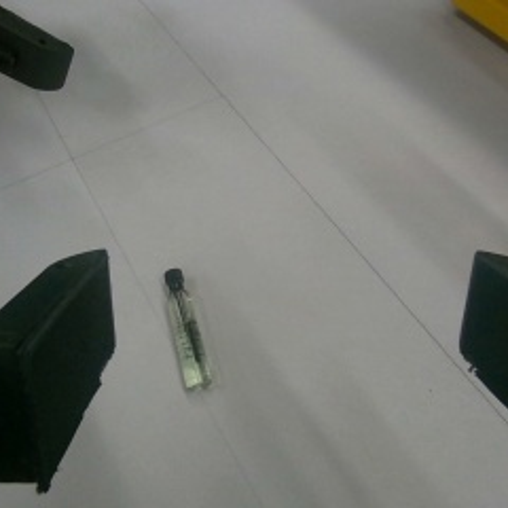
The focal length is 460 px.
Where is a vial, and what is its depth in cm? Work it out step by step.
Position in the image: (187, 327)
Edges: (170, 269), (199, 388)
Size in the image = sqrt((199 - 170)**2 + (388 - 269)**2) = 122 px
Physical size ~ 5.2 cm
Distance from the camera = focal length * physical size / size in the image = 460 * 5.2 / 122 = 19.6 cm
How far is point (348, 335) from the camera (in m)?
0.19
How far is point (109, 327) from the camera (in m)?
0.09
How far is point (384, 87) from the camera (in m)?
0.27
